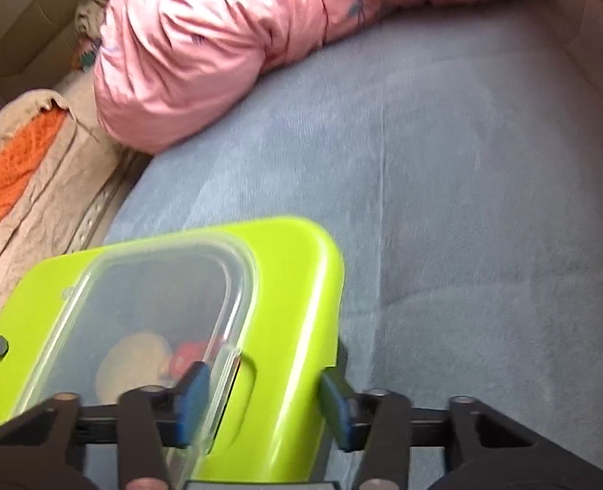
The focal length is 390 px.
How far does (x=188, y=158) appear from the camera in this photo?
645 mm

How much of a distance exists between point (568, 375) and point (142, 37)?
2.282ft

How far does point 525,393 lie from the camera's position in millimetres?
199

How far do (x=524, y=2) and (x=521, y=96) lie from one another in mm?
289

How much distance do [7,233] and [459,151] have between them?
85.9 centimetres

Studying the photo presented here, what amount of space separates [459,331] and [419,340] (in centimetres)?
3.1

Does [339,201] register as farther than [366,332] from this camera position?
Yes

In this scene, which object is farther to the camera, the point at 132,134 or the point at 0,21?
the point at 0,21

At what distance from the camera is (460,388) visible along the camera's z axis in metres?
0.22

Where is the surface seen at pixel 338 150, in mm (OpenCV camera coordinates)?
(46, -117, 475)

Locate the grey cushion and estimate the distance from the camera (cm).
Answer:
(473, 162), 34.9 cm

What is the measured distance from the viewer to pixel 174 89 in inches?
23.34

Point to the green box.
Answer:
(288, 295)

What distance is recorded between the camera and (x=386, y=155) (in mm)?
426

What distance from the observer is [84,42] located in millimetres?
1412

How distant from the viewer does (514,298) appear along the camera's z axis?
0.24 m

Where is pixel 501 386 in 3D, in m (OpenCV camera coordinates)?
(0.125, 0.082, 0.208)

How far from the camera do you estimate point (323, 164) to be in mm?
472

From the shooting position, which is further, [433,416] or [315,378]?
[315,378]
